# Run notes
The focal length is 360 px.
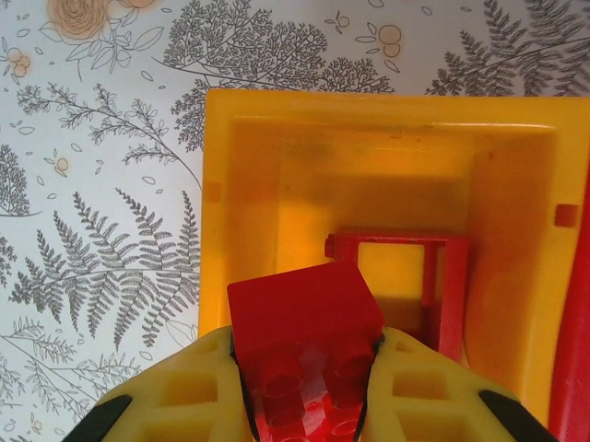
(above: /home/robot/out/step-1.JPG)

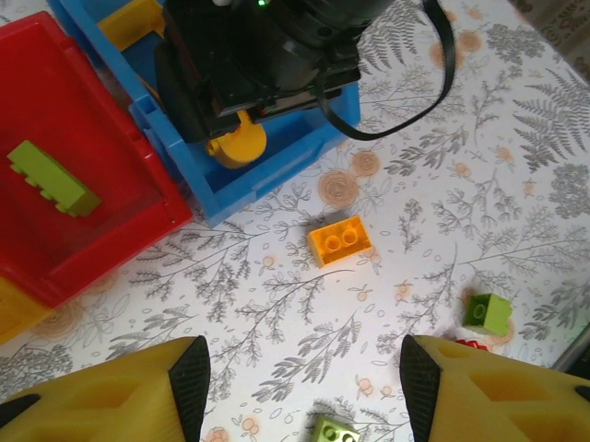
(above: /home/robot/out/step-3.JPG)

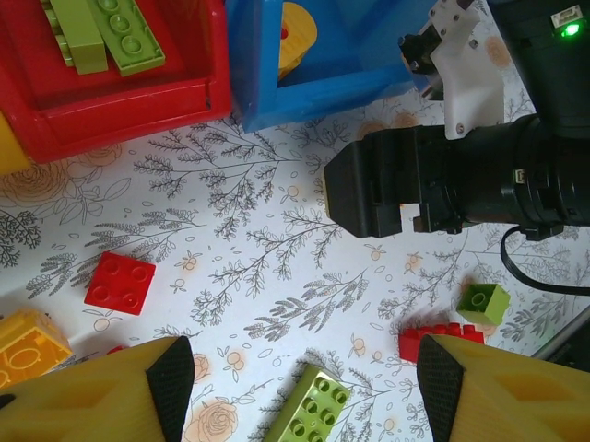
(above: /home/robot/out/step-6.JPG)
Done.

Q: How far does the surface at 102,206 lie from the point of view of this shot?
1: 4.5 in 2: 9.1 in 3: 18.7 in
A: 2
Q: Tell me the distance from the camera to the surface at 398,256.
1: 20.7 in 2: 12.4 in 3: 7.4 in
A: 2
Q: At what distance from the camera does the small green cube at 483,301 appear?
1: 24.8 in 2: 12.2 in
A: 2
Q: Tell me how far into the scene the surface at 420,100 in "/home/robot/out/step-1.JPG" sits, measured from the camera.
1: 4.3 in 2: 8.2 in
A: 1
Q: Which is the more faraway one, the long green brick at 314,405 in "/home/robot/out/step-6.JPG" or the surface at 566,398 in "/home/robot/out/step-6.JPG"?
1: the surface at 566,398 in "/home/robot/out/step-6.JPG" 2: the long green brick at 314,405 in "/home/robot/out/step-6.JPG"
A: 2
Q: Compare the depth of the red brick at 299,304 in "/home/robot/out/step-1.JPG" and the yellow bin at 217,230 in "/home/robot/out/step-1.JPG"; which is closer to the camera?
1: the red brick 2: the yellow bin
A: 1
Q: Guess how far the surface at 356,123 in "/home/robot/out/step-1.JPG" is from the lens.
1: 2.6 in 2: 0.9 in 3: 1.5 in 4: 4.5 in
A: 4
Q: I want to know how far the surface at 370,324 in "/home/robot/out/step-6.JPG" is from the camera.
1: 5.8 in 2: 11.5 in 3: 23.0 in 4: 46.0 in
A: 2
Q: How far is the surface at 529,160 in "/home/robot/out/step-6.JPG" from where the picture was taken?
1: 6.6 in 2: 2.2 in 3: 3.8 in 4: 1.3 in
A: 1
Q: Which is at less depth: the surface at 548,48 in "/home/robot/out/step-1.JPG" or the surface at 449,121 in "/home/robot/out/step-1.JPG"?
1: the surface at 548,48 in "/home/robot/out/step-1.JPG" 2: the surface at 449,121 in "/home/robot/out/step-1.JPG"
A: 2
